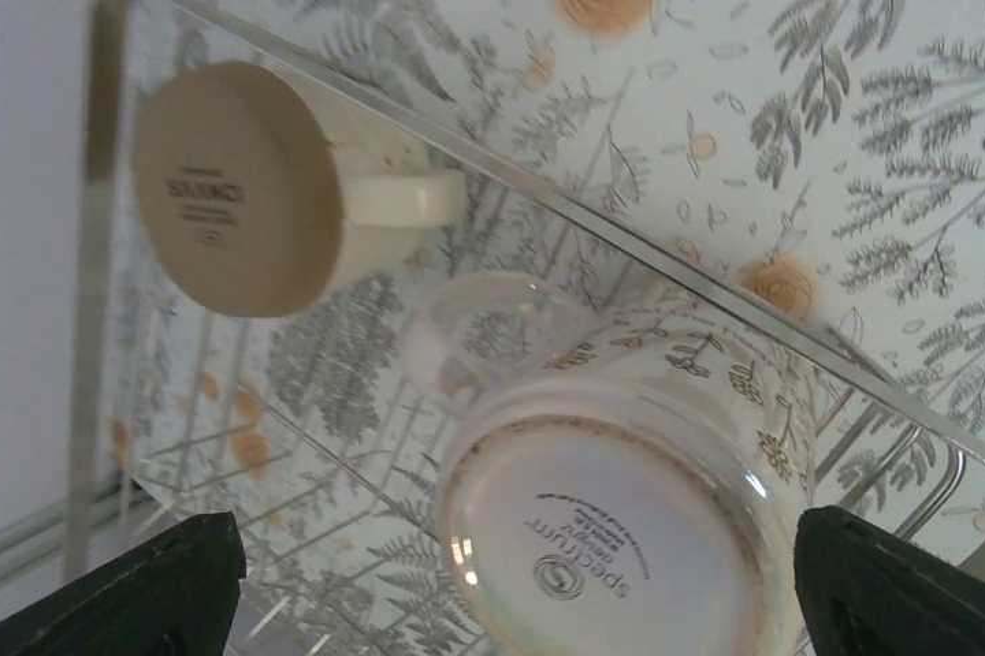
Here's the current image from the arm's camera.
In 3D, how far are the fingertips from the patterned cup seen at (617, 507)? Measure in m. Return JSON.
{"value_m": 0.038}
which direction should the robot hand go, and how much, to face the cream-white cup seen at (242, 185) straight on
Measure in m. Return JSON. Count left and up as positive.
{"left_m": 0.091, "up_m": 0.031}
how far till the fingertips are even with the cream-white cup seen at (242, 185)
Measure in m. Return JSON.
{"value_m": 0.128}
